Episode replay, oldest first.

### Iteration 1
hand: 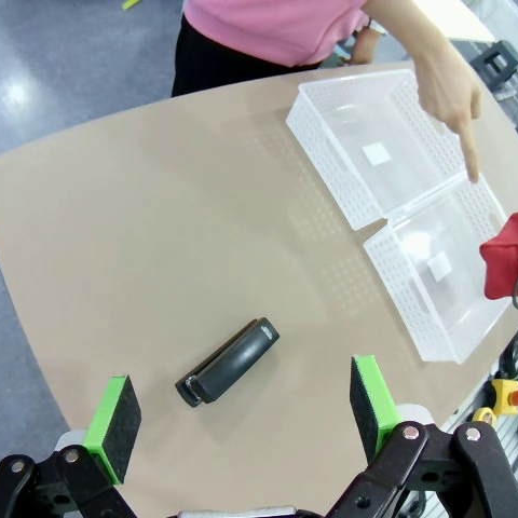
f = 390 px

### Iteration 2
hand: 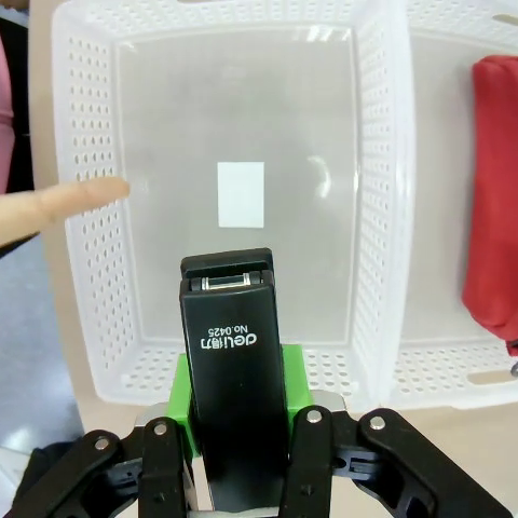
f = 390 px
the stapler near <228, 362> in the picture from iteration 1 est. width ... 3.6 cm
